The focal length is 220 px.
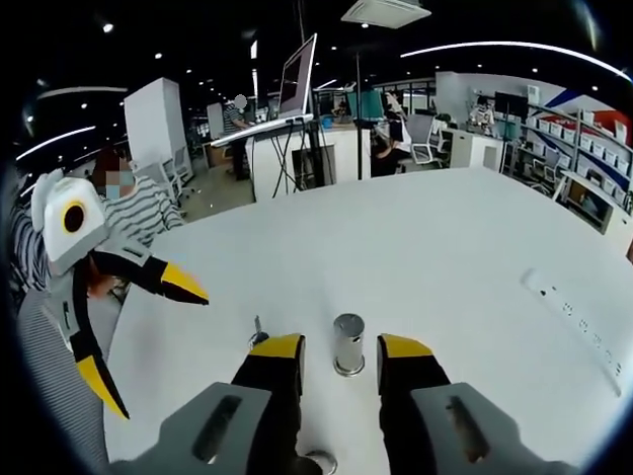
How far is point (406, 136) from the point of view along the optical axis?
78.81 inches

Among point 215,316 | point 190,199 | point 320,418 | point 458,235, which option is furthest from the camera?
point 190,199

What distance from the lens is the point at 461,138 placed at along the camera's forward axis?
2395 millimetres

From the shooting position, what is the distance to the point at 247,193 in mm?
2882

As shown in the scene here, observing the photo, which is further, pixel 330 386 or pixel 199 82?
pixel 199 82

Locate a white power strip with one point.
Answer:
(574,313)

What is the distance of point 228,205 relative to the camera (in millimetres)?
2613

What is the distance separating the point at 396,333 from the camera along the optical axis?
6.96 inches

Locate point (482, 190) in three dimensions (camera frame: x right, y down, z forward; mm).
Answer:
(455, -133, 453)

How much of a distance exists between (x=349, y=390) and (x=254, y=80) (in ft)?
17.317

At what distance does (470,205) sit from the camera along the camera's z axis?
384 mm

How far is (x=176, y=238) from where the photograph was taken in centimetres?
38.6

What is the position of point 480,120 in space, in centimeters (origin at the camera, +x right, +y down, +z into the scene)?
(313.0, -232.9, 277.7)

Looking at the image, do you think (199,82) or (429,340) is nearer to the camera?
(429,340)

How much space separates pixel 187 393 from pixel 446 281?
30.6 centimetres

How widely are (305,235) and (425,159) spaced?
7.746 ft

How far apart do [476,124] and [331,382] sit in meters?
4.761

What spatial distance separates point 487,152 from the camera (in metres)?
2.357
